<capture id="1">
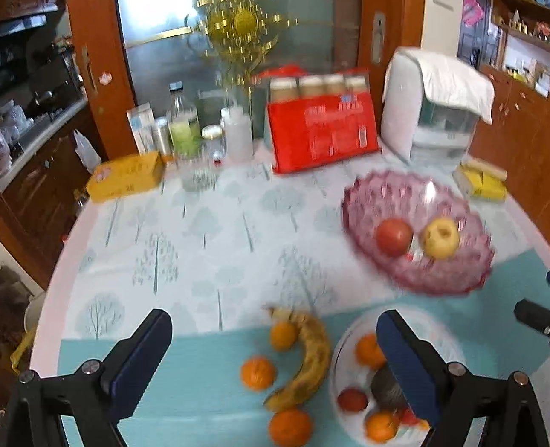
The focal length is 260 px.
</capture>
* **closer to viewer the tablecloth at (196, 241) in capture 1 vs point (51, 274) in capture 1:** tablecloth at (196, 241) in capture 1
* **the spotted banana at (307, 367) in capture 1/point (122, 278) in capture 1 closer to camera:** spotted banana at (307, 367) in capture 1
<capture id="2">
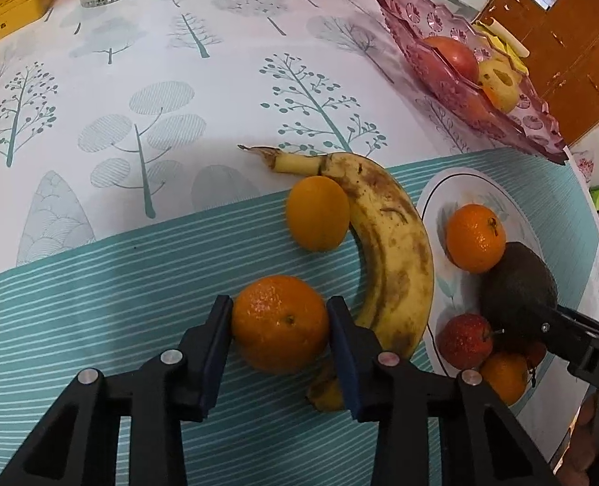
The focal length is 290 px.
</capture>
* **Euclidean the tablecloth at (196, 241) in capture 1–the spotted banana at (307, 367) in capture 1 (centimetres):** 27.7
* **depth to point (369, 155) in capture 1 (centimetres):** 63.9
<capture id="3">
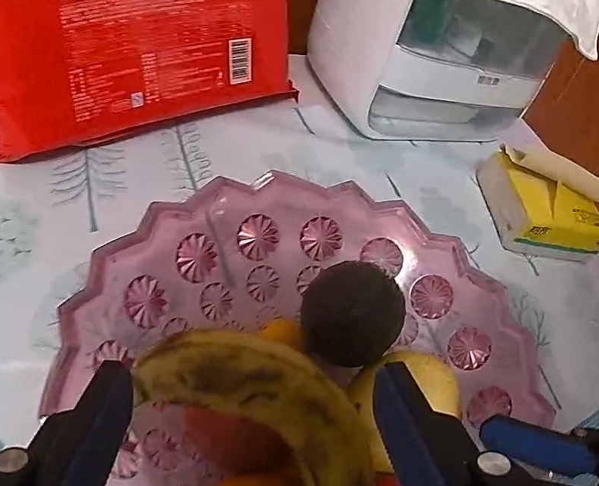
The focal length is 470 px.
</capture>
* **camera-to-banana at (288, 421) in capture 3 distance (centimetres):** 17.4
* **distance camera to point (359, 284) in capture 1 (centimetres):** 37.1
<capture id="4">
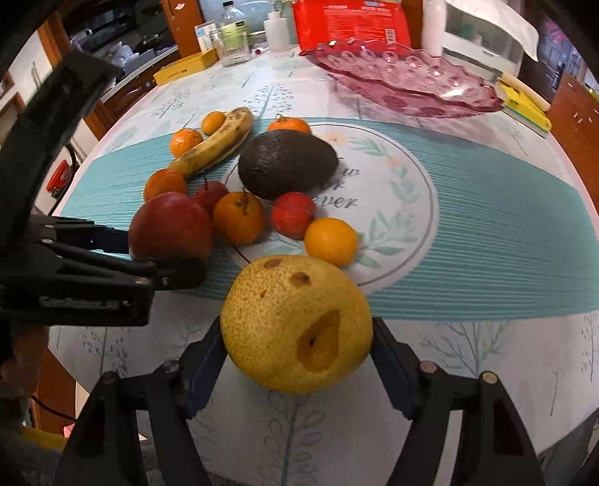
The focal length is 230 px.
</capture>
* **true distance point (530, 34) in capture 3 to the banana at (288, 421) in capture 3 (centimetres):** 46.2
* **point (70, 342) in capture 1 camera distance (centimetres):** 28.7
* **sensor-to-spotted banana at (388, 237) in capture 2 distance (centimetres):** 13.4
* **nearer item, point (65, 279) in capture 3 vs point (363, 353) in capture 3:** point (363, 353) in capture 3
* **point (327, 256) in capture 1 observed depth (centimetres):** 40.9
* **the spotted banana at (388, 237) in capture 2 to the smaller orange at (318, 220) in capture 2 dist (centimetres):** 3.6
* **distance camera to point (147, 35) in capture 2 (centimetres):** 17.5
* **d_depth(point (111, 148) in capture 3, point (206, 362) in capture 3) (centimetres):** 20.0
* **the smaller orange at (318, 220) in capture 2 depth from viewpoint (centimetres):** 12.8
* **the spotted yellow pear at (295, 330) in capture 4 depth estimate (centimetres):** 8.0
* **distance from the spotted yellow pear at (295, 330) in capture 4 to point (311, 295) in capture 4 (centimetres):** 1.4
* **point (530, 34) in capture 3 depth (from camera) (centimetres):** 42.1
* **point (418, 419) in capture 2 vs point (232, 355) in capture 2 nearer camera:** point (418, 419) in capture 2
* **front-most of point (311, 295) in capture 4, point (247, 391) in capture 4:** point (311, 295) in capture 4
